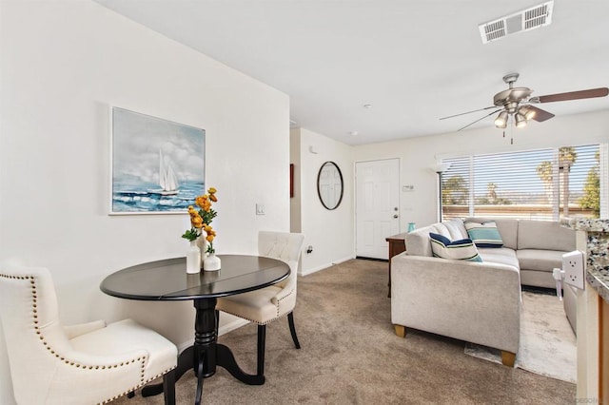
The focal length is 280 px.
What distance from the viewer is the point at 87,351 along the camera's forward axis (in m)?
1.21

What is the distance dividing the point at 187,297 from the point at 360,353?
1.47 meters

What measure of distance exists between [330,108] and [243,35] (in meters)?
1.76

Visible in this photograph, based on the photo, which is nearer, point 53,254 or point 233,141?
point 53,254

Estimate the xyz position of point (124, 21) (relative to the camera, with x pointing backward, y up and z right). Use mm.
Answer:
(-1879, 1232, -1226)

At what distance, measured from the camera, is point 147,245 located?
196cm

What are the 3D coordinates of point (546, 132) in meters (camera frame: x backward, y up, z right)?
(-4.16, 1.05, 3.64)

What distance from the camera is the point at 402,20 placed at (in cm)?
193

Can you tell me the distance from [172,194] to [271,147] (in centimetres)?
126

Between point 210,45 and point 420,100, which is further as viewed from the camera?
point 420,100

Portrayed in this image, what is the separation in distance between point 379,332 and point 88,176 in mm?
2479

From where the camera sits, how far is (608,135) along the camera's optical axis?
3770 millimetres

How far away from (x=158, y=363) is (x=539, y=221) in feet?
16.2

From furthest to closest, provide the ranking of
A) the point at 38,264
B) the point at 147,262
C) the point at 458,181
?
the point at 458,181, the point at 147,262, the point at 38,264

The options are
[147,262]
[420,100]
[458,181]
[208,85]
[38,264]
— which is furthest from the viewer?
[458,181]

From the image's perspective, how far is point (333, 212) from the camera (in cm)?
527

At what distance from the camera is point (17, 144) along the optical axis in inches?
56.2

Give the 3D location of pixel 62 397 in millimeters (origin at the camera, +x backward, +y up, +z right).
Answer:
(-1010, -714, -885)

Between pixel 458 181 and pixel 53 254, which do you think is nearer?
pixel 53 254

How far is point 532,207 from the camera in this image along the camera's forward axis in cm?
430

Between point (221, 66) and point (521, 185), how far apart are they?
184 inches

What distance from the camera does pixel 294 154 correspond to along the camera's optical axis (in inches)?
179

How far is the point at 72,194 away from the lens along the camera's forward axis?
1.62m
